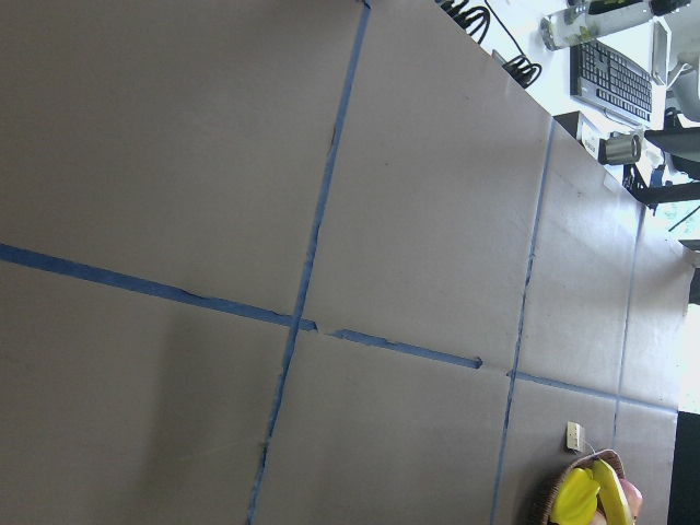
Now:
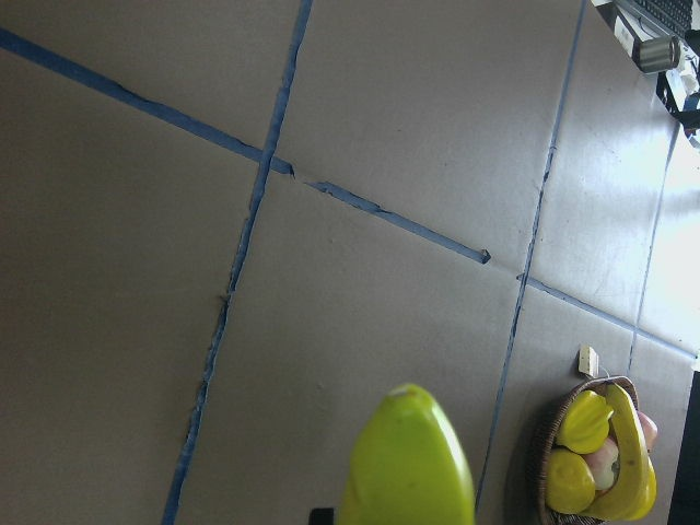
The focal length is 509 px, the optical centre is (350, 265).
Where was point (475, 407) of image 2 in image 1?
[475, 497]
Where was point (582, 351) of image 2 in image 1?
[569, 429]
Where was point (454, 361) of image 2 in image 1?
[455, 460]
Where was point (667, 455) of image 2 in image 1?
[657, 508]
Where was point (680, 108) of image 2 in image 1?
[647, 183]
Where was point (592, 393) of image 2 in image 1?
[579, 470]
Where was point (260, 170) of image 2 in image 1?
[291, 332]
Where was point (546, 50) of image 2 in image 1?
[521, 174]
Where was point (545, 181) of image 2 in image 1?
[527, 285]
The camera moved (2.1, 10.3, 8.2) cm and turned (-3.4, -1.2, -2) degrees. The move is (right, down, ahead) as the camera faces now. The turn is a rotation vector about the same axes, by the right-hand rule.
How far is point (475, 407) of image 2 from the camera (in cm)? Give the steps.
In image 1: (475, 497)
Lens distortion: small
Corrected for the turn = (475, 497) rotated by (3.4, 1.2, 2) degrees = (476, 467)
Disparity in y = 467 - 407 = 60 px
Pixels from centre = 467 - 265 = 202 px
Depth = (focal length * move down - pixels from centre * move ahead) / disparity = (509 * 10.3 - 202 * 8.2) / 60 = (5242.7 - 1656.4) / 60 = 3586.3 / 60 = 59.8 cm
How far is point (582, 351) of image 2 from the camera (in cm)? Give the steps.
In image 1: (569, 429)
Lens distortion: small
Corrected for the turn = (569, 429) rotated by (3.4, 1.2, 2) degrees = (572, 405)
Disparity in y = 405 - 351 = 54 px
Pixels from centre = 405 - 265 = 140 px
Depth = (focal length * move down - pixels from centre * move ahead) / disparity = (509 * 10.3 - 140 * 8.2) / 54 = (5242.7 - 1148) / 54 = 4094.7 / 54 = 75.8 cm
